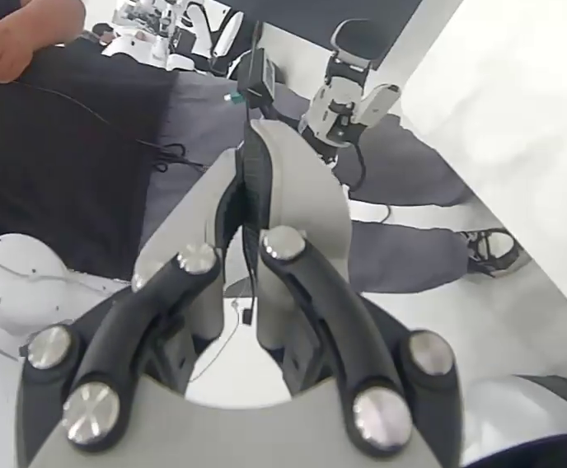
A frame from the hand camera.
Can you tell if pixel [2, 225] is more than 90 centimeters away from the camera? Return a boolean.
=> false
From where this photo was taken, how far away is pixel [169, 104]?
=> 67.9 centimeters
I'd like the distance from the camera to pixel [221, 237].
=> 10.6 centimeters
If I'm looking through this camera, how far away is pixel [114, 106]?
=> 62.2 centimeters
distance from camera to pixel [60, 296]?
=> 45.8 centimeters
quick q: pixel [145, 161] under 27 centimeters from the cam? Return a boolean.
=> false
